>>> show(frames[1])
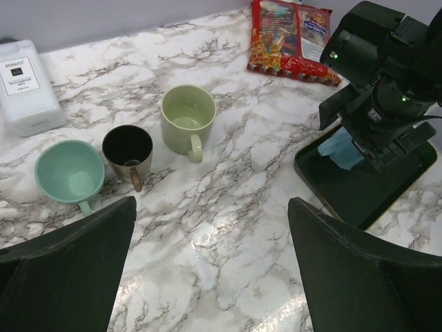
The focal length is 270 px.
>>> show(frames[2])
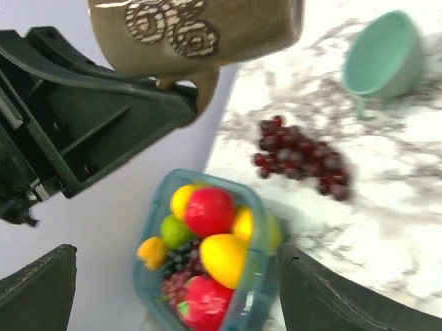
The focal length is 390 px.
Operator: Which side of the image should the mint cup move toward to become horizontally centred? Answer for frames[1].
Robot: right
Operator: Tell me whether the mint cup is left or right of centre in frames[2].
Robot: right
